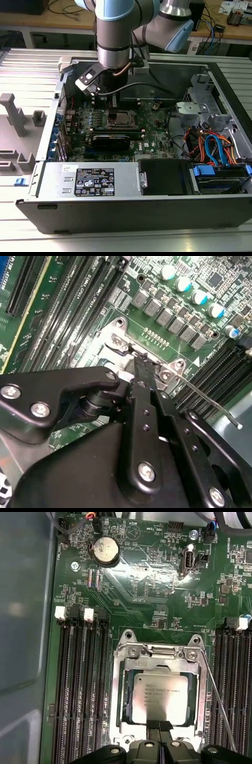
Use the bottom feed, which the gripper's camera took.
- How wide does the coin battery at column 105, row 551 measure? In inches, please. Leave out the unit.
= 0.9
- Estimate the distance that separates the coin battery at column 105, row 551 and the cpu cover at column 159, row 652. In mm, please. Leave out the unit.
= 90
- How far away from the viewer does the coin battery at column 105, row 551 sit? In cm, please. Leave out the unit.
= 16.2
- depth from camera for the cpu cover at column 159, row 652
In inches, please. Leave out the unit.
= 6.4
